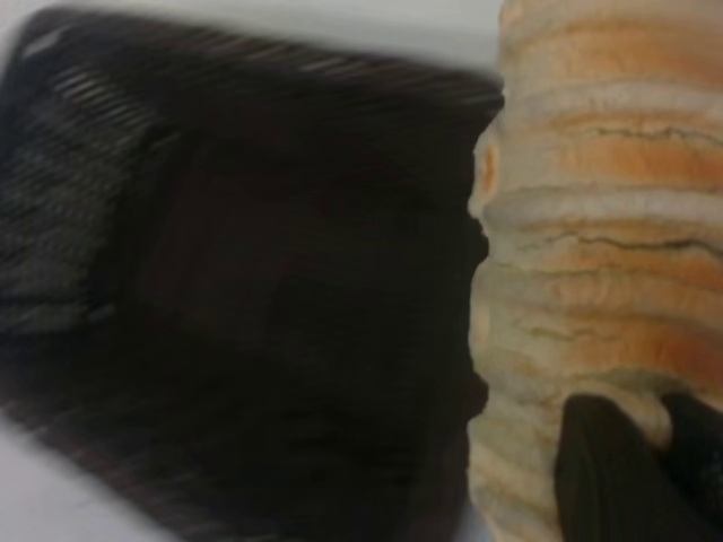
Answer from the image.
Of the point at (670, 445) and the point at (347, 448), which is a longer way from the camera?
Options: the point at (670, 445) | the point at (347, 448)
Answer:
the point at (347, 448)
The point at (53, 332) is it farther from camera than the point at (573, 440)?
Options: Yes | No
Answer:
Yes
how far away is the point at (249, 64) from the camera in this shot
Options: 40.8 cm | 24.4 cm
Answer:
40.8 cm
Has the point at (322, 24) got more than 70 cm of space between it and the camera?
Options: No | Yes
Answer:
No
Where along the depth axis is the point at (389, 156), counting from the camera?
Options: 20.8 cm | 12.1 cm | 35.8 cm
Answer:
35.8 cm
